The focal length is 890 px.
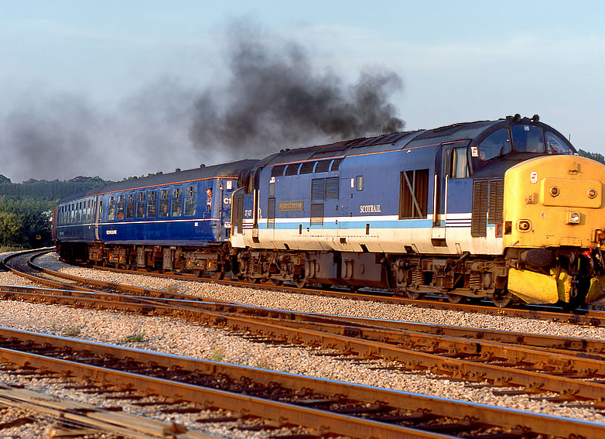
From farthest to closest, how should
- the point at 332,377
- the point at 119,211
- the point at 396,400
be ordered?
the point at 119,211 → the point at 332,377 → the point at 396,400

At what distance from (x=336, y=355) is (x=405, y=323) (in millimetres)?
2642

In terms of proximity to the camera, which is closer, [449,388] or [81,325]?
[449,388]

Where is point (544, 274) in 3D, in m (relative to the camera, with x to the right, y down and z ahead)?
(4.46, 1.01, 16.86)

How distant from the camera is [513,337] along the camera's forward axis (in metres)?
13.3

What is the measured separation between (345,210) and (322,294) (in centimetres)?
217

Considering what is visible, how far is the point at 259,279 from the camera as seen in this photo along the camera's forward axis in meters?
26.2

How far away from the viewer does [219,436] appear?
7.34 metres

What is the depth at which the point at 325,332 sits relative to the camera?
46.8 ft

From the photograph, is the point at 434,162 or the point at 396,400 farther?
the point at 434,162

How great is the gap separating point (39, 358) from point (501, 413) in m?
6.15

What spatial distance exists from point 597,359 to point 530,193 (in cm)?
568

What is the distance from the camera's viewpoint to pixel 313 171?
2262 centimetres

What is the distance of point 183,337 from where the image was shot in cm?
1467

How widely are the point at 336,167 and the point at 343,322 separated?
23.3 feet

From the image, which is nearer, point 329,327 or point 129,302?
point 329,327

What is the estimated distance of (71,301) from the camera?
66.7 ft

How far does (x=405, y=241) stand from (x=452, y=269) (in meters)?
1.20

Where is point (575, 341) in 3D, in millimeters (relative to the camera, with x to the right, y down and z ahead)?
(3809, 1708, 12821)

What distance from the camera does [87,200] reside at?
4250 cm

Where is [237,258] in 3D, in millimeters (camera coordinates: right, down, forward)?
(-2016, 1214, 27520)

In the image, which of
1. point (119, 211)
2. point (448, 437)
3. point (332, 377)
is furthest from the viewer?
point (119, 211)

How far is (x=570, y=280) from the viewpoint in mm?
16926
